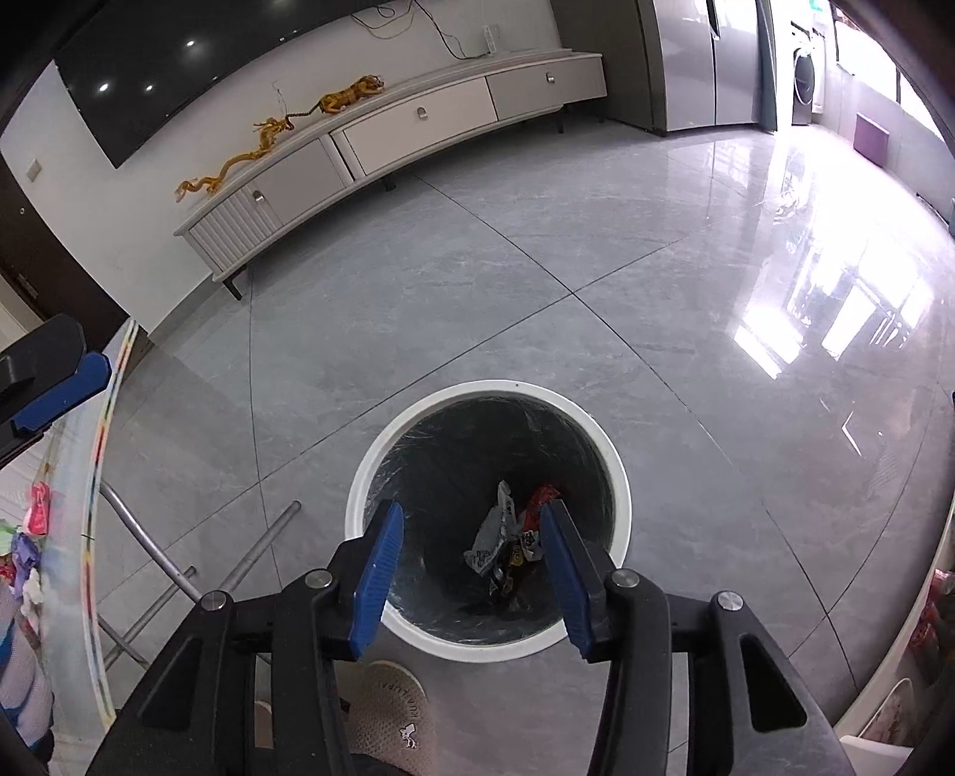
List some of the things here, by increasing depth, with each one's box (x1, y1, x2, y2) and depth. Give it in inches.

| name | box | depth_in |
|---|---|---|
| white trash can | [346, 380, 631, 663] | 16.0 |
| red snack wrapper | [522, 484, 560, 532] | 17.8 |

